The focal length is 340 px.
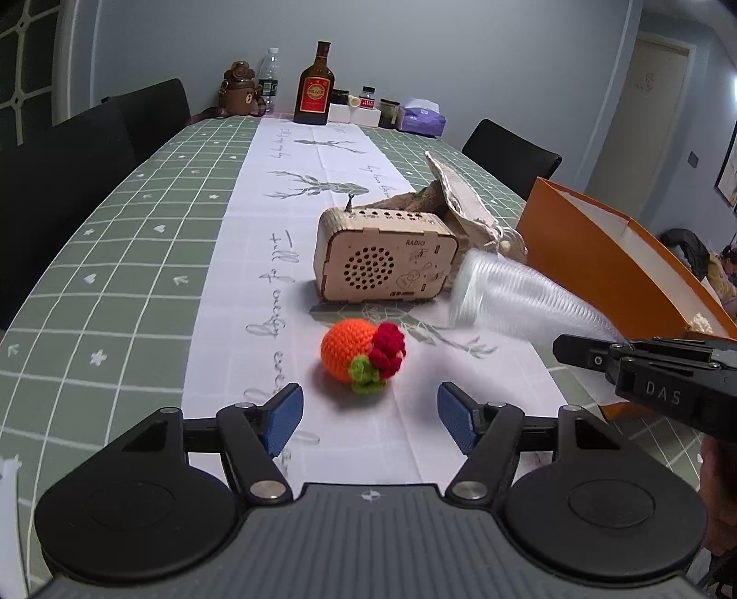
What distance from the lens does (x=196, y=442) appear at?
8.8 centimetres

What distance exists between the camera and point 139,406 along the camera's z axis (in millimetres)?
175

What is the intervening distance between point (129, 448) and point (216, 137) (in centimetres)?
75.9

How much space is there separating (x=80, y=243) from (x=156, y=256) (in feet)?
0.387

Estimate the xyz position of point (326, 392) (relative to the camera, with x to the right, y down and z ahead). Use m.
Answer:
(-0.028, 0.055, 0.220)

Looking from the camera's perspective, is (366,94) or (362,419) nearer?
(362,419)

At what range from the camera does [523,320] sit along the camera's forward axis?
0.627 feet

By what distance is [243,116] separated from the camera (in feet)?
2.748

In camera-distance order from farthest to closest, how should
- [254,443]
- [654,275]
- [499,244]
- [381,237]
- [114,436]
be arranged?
1. [654,275]
2. [499,244]
3. [381,237]
4. [114,436]
5. [254,443]

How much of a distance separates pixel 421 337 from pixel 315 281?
10.7 centimetres

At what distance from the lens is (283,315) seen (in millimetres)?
267

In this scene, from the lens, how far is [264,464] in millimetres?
68

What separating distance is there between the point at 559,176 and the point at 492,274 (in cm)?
150.6

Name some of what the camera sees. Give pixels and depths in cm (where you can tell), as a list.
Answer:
- purple tissue pack (422, 120): 98.9 cm
- cloth bag (465, 198)
- wooden radio box (385, 261): 27.3 cm
- liquor bottle (314, 90): 79.4 cm

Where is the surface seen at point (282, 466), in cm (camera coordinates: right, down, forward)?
(-4.9, 8.9, 17.4)

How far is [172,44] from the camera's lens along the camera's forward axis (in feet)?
2.267

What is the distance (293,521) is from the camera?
0.165 ft

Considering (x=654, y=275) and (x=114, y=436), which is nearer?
(x=114, y=436)
